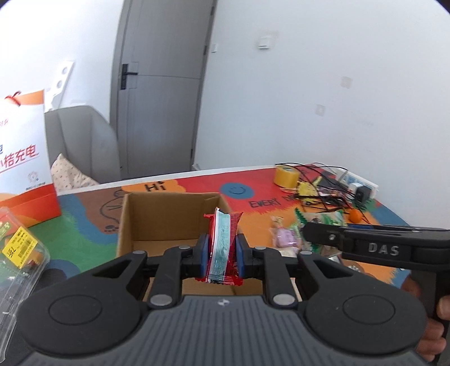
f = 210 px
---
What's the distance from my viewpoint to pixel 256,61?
122.4 cm

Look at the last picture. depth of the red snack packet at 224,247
13.2 cm

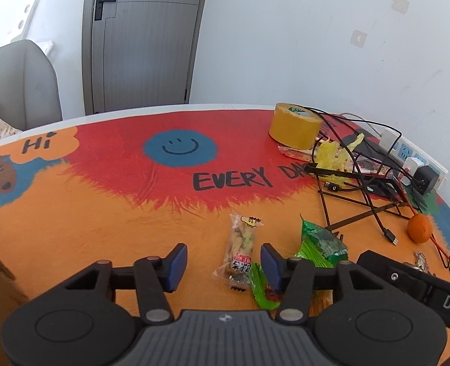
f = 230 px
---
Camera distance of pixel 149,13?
124.8 cm

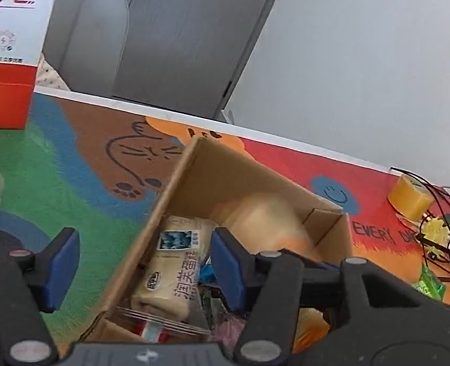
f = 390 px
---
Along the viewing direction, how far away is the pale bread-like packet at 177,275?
27.2 cm

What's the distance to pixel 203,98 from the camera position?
225.0 cm

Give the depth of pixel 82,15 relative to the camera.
83.2 cm

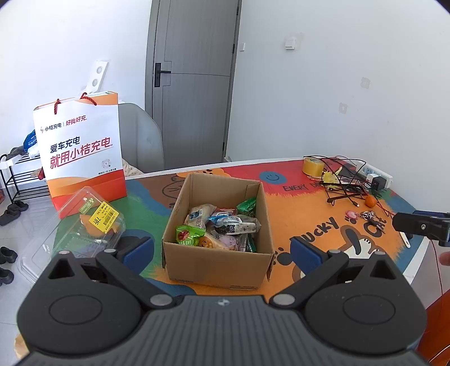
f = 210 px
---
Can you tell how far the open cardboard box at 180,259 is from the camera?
28.4 cm

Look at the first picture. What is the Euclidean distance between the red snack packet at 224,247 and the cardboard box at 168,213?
21.4 cm

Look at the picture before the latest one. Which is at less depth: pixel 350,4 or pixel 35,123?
pixel 35,123

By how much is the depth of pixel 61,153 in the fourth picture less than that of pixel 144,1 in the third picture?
141.3 cm

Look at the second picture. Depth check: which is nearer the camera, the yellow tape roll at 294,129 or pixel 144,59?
the yellow tape roll at 294,129

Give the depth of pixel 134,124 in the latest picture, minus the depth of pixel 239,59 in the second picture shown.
-17.3 cm

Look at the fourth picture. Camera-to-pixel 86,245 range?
31.8 cm

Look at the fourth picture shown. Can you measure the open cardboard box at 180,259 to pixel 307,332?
26.2 cm

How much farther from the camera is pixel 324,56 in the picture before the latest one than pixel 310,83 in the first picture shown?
64.0 cm

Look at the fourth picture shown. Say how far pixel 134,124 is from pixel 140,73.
101.1 cm

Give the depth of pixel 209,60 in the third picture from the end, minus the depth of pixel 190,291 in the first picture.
116.8 cm

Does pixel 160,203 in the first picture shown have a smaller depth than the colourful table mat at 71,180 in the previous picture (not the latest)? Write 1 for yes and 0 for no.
1

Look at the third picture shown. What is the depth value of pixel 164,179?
44.6 cm

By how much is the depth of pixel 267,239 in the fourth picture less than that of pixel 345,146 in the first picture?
51.8 cm

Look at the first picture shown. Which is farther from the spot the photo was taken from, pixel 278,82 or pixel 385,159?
pixel 278,82

